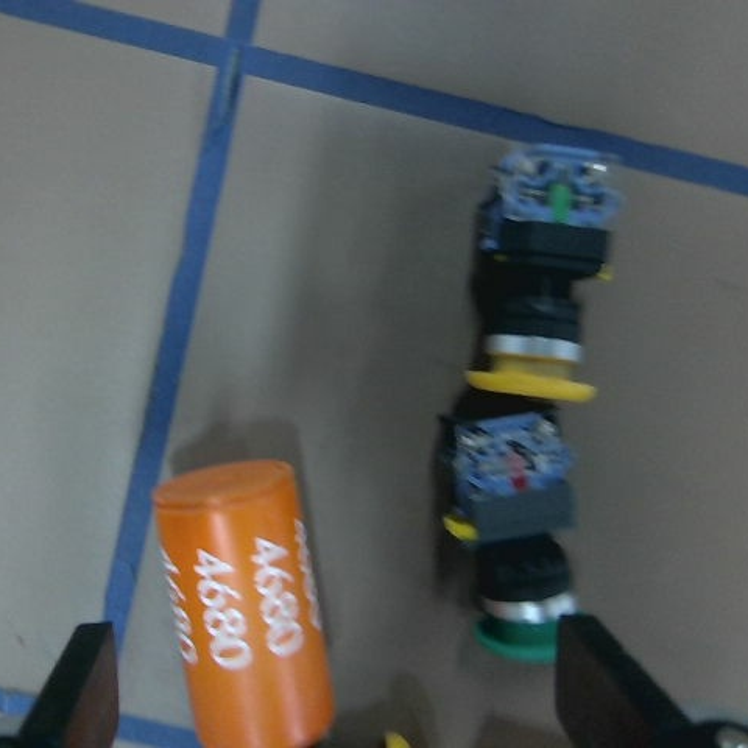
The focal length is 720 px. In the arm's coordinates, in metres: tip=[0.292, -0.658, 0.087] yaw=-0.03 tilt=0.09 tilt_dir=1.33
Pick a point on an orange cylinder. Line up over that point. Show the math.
Orange cylinder: at (232, 536)
Where the gripper would land: (311, 552)
Offset right in the picture ≈ -0.024 m
Offset up in the picture ≈ 0.009 m
Picture right, in the arm's axes = (cos(yaw), sin(yaw)) = (cos(-0.03), sin(-0.03)) = (1.000, -0.030)
Picture up, in the arm's axes = (-sin(yaw), cos(yaw)) = (0.030, 1.000)
Move = offset right × picture right + offset up × picture up = -0.024 × (1.000, -0.030) + 0.009 × (0.030, 1.000) = (-0.024, 0.010) m
Target = tip + move = (0.292, -0.658) + (-0.024, 0.010) = (0.268, -0.648) m
Length of the move = √((-0.024)² + 0.010²) = 0.026 m
Lined up before moving (within 0.02 m)? 0.026 ≥ 0.02, so no
